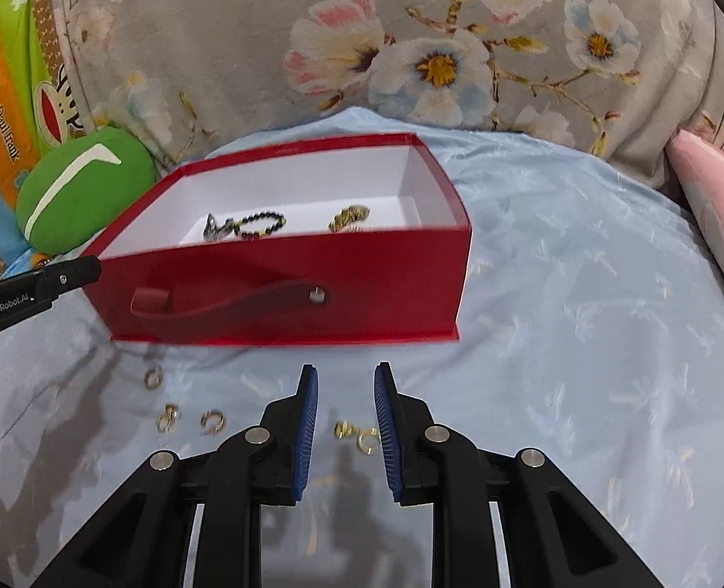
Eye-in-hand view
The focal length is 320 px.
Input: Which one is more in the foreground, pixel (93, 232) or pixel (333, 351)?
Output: Pixel (333, 351), it seems.
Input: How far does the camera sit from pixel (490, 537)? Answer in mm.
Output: About 44 mm from the camera.
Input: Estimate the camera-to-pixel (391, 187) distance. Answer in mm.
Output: About 397 mm.
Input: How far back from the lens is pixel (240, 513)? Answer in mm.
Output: It's 49 mm away.
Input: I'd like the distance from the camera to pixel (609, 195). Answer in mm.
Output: Looks like 368 mm.
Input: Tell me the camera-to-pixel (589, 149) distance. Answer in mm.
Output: The depth is 444 mm.
